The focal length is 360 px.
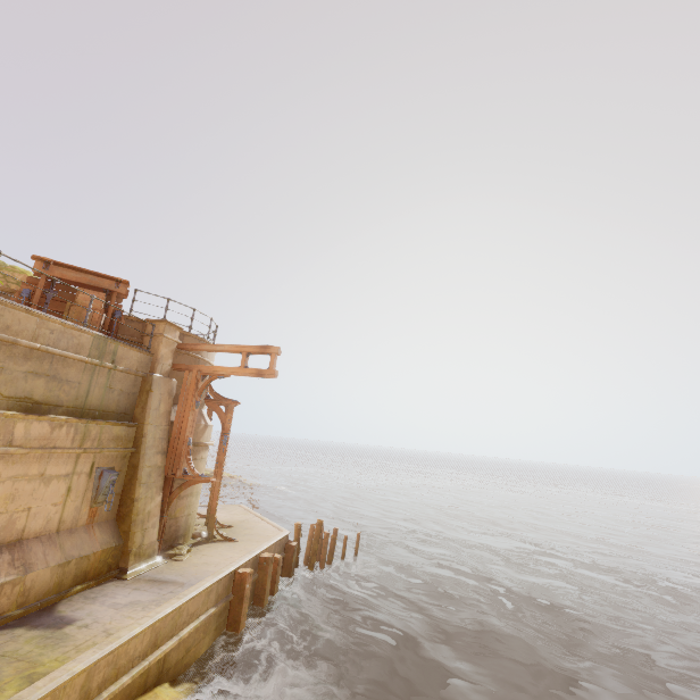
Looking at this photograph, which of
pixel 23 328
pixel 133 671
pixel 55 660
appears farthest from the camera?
pixel 23 328

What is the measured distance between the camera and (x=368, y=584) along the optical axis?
55.1 feet

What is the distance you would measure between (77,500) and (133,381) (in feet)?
10.6

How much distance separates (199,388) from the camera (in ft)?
39.2

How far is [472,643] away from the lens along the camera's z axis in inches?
488

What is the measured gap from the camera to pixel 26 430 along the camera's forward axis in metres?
7.56

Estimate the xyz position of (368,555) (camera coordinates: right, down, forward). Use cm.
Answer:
(111, 1205, 2124)

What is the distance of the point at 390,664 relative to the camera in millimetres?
10817

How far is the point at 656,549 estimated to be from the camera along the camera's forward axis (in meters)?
29.8

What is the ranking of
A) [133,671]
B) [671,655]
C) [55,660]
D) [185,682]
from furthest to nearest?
[671,655] → [185,682] → [133,671] → [55,660]

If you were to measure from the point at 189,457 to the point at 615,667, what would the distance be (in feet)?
50.2

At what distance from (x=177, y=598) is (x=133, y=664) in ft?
4.88

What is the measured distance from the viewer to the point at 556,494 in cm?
7011

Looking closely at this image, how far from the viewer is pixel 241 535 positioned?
14.0m

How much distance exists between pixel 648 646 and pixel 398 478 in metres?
61.3

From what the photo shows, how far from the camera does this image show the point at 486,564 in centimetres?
2154

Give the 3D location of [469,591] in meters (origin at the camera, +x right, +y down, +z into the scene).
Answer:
(5.66, 11.42, 17.04)

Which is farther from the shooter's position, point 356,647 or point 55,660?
point 356,647

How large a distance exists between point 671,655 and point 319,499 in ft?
101

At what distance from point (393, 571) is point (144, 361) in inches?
634

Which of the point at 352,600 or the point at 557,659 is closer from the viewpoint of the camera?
the point at 557,659

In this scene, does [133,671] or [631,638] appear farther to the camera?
[631,638]

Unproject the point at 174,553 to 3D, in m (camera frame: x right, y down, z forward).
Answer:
(-5.31, 6.20, 11.07)
